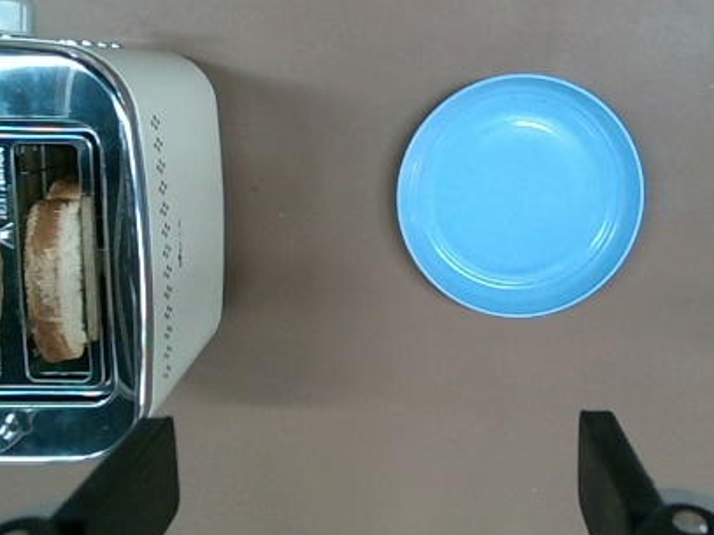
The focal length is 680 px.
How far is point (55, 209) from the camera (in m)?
0.357
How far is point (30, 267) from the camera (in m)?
0.345
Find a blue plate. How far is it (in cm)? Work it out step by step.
Location: (521, 186)
Edges: (397, 195), (642, 195)
Apparent size = 642 - 397 = 245 px
Physical size ≈ 19.9 cm
Depth = focal length * physical size / apparent size = 680 * 19.9 / 245 = 55.2 cm
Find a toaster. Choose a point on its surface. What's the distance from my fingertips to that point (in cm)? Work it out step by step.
Where the fingertips would meet: at (382, 429), depth ≈ 16.4 cm
Toaster: at (11, 111), depth ≈ 36.5 cm
Ahead = object depth - fingertip depth = 36.5 - 16.4 = 20.1 cm
Right of the fingertips ≈ -21.4 cm
Down from the fingertips ≈ -9.5 cm
Straight-line distance = sqrt(ahead^2 + right^2 + down^2) = sqrt(20.1^2 + (-21.4)^2 + (-9.5)^2) = 30.9 cm
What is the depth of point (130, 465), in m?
0.127
